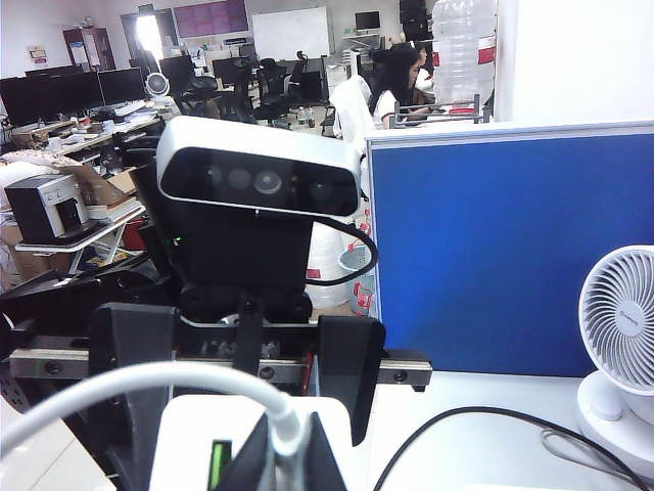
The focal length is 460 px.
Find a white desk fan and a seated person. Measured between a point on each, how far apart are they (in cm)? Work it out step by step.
White desk fan: pixel (619, 327), depth ≈ 58.4 cm
Seated person: pixel (402, 76), depth ≈ 252.4 cm
Offset in the image plane ≈ 101.3 cm
Depth offset = 252.4 − 58.4 = 194.0 cm
Distance = √(offset in the image plane² + depth offset²) = √(101.3² + 194.0²) = 218.9 cm
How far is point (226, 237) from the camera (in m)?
0.200
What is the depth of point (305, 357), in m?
0.215
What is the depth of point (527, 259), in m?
0.684
